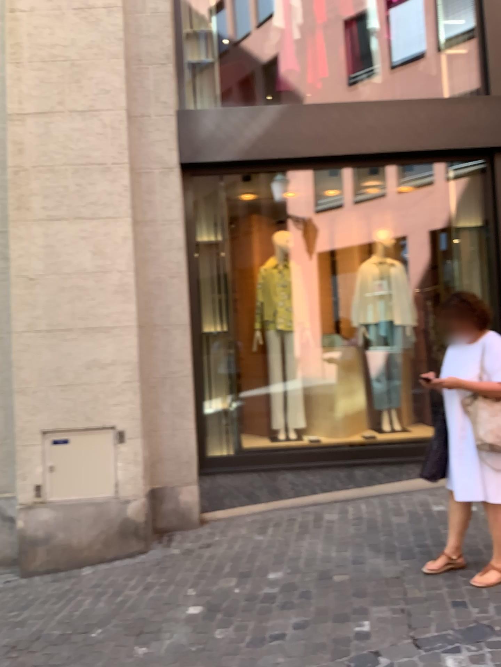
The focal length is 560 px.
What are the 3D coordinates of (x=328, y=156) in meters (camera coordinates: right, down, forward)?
(0.66, -1.50, 4.82)

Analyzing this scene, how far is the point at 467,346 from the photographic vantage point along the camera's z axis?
9.95 feet

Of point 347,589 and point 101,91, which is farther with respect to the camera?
point 101,91

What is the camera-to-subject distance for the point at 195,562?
3.87 m

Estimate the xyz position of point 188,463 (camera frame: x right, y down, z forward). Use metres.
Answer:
(-0.53, 1.09, 4.66)

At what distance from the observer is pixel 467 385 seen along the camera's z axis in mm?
2939

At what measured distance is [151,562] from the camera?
3.98 metres

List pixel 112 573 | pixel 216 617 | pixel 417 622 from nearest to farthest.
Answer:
pixel 417 622 < pixel 216 617 < pixel 112 573

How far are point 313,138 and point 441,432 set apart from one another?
2796 mm

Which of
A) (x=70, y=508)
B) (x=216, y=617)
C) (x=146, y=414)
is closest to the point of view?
(x=216, y=617)

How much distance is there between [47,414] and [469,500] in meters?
3.04

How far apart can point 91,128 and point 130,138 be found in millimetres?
310

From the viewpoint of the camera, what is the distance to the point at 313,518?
14.3 ft

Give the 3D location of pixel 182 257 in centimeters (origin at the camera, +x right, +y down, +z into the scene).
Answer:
(-56, -60, 463)

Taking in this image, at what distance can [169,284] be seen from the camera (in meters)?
4.61

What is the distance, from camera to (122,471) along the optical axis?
14.1ft

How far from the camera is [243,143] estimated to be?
4.72 meters

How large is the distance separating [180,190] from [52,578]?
3111 mm

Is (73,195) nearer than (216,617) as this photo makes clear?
No

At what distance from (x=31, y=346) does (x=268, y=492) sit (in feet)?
7.41

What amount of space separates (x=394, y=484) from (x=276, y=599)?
1959 mm

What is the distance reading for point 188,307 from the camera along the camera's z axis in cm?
464

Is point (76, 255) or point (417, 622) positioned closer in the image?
point (417, 622)
